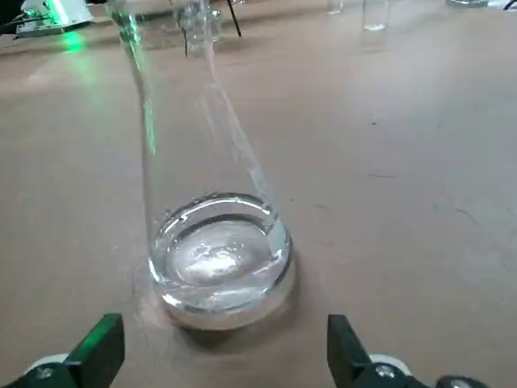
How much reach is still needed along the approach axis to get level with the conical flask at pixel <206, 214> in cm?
8.5 cm.
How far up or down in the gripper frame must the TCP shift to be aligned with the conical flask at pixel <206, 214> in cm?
3.3 cm up.
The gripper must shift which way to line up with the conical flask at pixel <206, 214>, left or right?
Left.
